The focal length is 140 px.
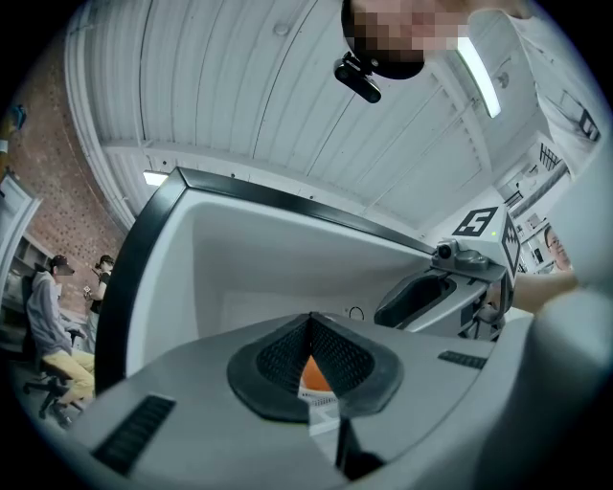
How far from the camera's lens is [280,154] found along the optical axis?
1517 mm

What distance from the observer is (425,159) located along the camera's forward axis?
154.7 centimetres

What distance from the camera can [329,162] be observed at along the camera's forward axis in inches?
64.95

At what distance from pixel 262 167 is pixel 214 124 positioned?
72.9 centimetres

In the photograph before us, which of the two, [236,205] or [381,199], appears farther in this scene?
[381,199]

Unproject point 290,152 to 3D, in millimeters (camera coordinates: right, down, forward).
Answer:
(-199, -1064, 1512)

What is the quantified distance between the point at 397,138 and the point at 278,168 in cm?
151.5

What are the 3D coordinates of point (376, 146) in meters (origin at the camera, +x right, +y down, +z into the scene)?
(0.840, -1.187, 1.472)

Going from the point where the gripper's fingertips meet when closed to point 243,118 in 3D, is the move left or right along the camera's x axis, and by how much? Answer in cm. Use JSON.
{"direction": "left", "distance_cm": 65.5}

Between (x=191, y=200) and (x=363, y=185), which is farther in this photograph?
(x=363, y=185)

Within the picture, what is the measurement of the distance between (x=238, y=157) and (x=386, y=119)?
171.7cm

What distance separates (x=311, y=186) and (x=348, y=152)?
1.999 ft

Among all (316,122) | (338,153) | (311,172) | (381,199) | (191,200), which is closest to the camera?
(191,200)

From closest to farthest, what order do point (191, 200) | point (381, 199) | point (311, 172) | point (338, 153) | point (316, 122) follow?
point (191, 200)
point (316, 122)
point (338, 153)
point (311, 172)
point (381, 199)

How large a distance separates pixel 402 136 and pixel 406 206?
1389 mm

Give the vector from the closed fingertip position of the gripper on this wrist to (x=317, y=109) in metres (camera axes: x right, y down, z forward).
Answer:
(0.088, -1.393, 1.020)

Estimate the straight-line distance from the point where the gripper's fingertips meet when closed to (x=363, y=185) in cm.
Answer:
223.1

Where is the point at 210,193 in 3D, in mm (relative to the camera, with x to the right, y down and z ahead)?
(-65, -33, 83)

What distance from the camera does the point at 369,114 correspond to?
1155mm

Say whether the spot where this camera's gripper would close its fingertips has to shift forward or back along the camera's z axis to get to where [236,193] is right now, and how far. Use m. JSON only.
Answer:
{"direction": "back", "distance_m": 0.019}

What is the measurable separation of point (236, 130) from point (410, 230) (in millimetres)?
3420

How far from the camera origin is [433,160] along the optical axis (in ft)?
5.04

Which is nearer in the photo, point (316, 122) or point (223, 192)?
point (223, 192)

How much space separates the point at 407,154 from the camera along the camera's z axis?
4.994ft

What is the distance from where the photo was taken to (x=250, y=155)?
1479 mm

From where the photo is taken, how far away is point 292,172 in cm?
167.7

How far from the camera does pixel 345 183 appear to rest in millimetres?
1932
